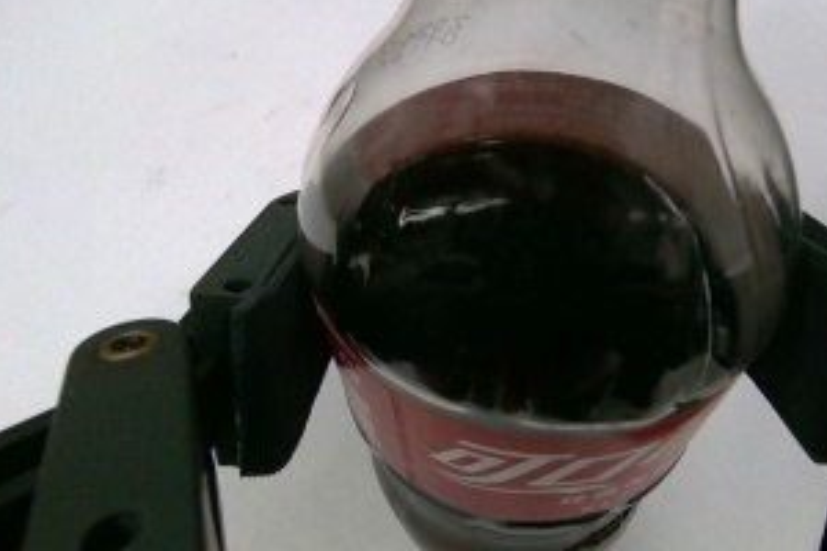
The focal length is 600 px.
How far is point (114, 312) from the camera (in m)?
0.215
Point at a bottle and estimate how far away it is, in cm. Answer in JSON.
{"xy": [549, 205], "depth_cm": 6.7}
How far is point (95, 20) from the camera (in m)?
0.326
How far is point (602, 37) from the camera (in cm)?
6.2
